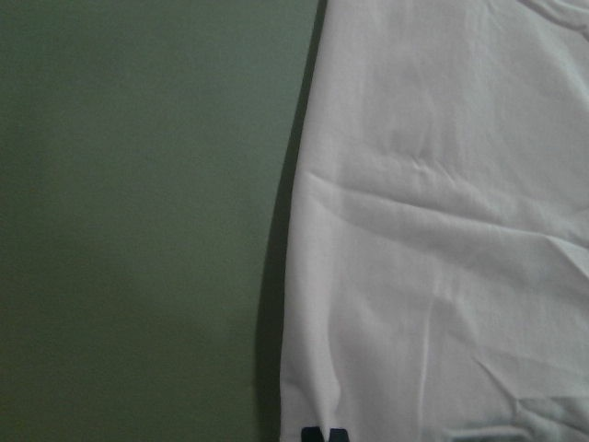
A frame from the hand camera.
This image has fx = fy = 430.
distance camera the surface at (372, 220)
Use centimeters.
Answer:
It's 18.2 cm away.
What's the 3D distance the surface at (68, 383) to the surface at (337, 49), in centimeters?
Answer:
~17.0 cm
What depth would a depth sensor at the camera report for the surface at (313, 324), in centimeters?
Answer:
The surface at (313, 324) sits about 16.5 cm away.
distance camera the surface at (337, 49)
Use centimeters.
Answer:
About 19.0 cm.
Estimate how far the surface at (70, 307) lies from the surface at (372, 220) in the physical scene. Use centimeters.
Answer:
approx 12.1 cm
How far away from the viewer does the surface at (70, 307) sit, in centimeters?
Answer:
Looks like 15.2 cm.
